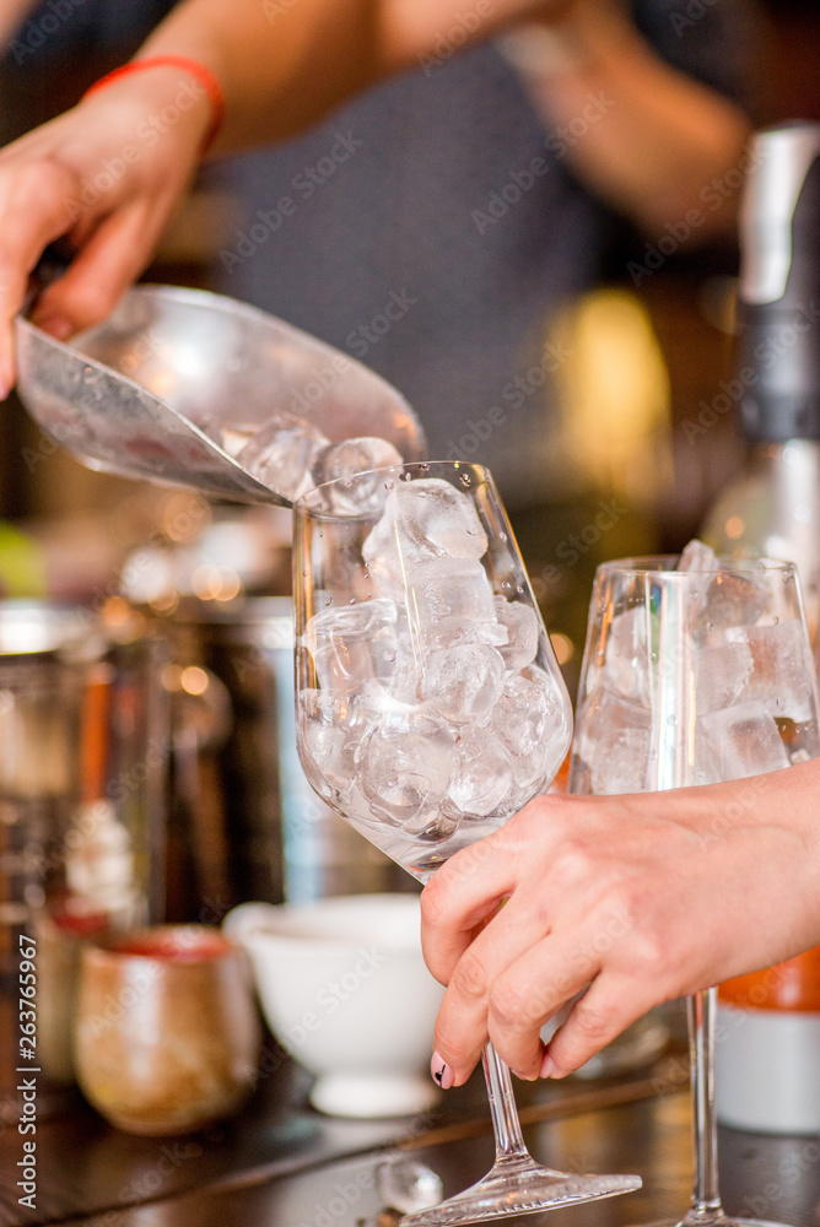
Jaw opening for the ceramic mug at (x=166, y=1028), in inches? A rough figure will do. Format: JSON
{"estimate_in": 3}

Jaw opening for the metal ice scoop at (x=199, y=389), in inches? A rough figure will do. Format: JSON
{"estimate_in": 3}

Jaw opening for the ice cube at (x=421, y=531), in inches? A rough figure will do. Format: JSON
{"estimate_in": 1}

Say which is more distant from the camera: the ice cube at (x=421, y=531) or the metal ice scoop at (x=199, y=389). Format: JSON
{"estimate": "metal ice scoop"}

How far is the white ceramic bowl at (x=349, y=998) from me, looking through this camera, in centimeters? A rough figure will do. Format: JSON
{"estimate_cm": 73}

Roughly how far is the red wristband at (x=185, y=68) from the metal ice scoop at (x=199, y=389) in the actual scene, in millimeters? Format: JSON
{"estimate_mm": 156}

